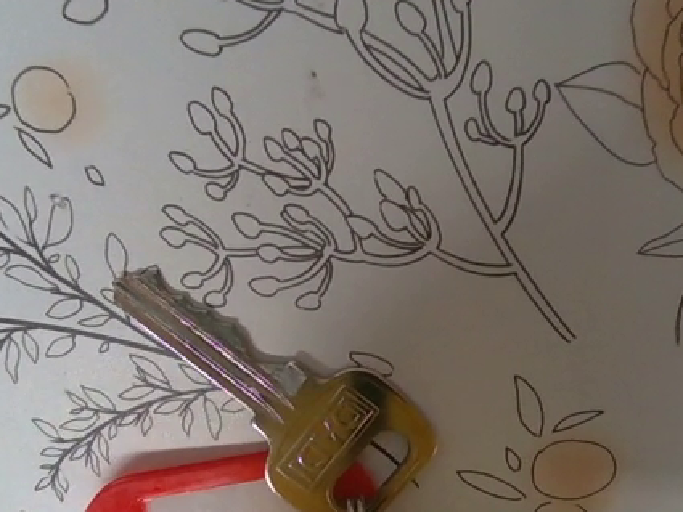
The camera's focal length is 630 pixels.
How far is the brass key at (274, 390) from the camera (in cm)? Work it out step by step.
True span ≈ 5.4 cm
Edge pixels: (130, 272), (399, 492)
Span in the image = √((399 − 130)² + (492 − 272)²) = 348 px
Depth = focal length × true span / span in the image = 630 × 5.4 / 348 = 9.8 cm
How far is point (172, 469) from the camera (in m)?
0.102
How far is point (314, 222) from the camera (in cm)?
8.8
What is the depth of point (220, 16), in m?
0.081
